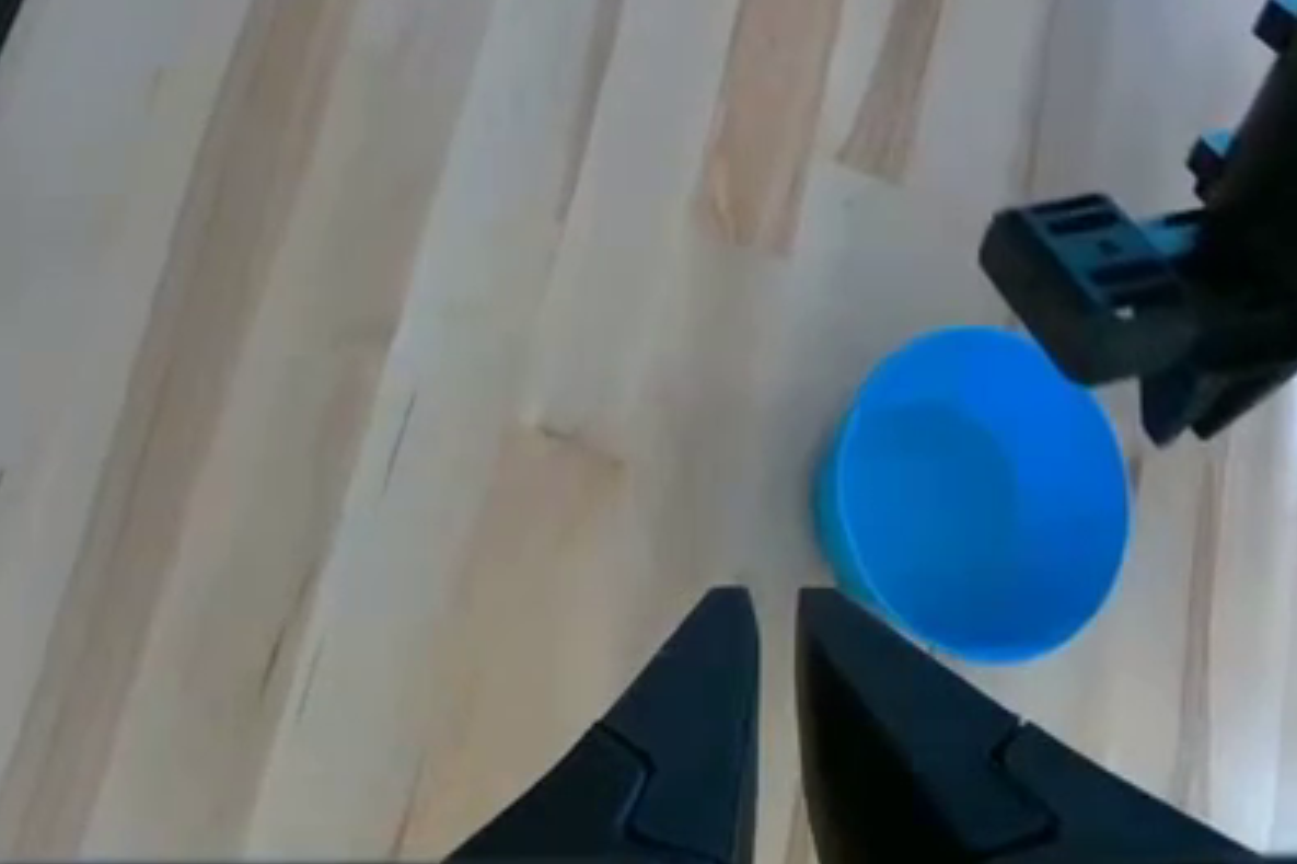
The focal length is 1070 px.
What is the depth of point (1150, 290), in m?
0.268
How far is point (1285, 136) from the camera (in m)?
0.265
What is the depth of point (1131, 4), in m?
0.498
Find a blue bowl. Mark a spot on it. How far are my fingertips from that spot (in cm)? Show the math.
Where the fingertips would meet: pixel (802, 647), depth ≈ 10.9 cm
Blue bowl: pixel (970, 491), depth ≈ 42.2 cm
Forward = object depth − fingertip depth = 42.2 − 10.9 = 31.3 cm
Right of the fingertips ≈ 9.7 cm
Down from the fingertips ≈ -0.8 cm
Distance = √(forward² + right² + down²) = √(31.3² + 9.7² + (-0.8)²) = 32.8 cm
